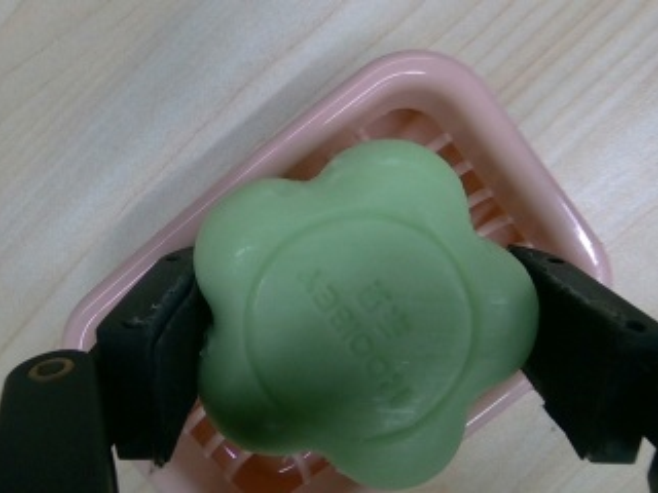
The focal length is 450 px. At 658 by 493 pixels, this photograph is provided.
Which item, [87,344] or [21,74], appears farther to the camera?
[21,74]

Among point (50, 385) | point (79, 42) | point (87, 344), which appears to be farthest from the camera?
point (79, 42)

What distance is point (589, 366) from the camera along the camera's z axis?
74mm

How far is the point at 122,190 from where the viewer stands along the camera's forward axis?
0.433 ft

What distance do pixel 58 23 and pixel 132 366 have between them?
0.113 m

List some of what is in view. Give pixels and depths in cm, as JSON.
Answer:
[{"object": "slatted dish", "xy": [541, 206], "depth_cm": 10.5}, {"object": "green flower-shaped soap bar", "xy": [362, 325], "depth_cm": 7.3}]

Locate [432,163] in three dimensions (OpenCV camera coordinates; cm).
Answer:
(1.8, -1.4, 7.8)

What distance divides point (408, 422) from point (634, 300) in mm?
105

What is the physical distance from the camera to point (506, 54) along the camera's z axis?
130 millimetres

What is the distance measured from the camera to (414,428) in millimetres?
75

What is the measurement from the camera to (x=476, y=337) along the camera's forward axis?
7.5 centimetres

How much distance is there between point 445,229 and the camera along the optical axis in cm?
7.5

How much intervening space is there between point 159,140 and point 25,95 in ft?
0.135

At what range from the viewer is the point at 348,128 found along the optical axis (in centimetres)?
10.6

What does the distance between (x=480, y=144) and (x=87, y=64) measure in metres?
0.112

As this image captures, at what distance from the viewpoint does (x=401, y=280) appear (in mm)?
73

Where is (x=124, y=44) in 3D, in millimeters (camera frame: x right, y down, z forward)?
(-59, -58, 127)
